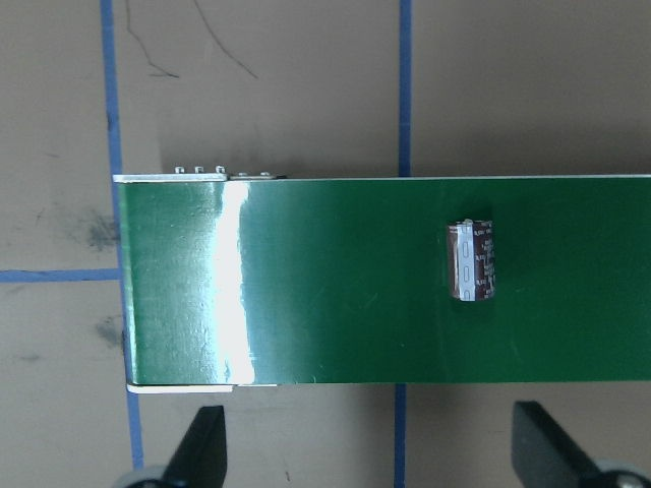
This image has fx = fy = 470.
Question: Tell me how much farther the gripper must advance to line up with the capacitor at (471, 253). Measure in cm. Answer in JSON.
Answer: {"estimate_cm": 16.4}

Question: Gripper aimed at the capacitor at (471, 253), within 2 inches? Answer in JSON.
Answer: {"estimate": false}

